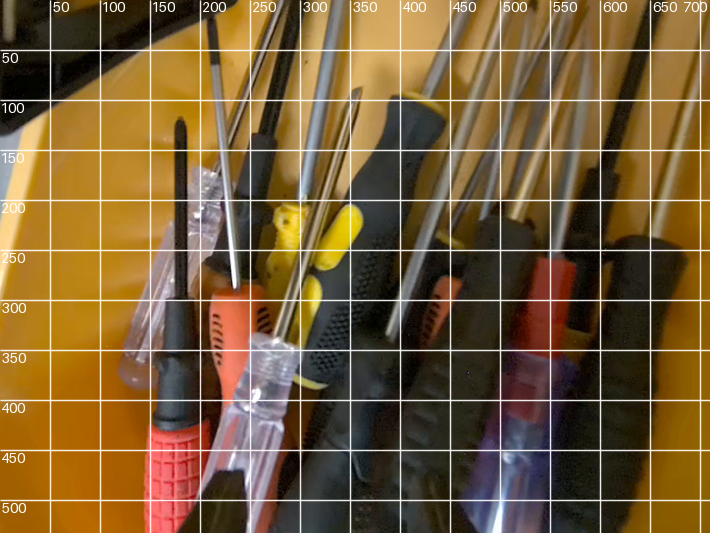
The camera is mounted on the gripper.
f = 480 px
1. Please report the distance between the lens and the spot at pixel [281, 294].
Close to 14.7cm.
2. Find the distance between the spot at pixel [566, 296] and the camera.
It's roughly 13.6cm from the lens.
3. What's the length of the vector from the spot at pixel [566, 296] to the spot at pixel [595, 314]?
I get 1.4cm.
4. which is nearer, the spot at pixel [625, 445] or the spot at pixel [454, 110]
It looks like the spot at pixel [625, 445] is nearer.
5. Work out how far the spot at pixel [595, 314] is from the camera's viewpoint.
That's 14.4cm.
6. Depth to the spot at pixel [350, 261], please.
About 13.8cm from the camera.
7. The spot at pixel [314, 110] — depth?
The spot at pixel [314, 110] sits about 15.3cm away.
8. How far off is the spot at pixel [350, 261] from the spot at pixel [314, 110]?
Estimated: 4.9cm.
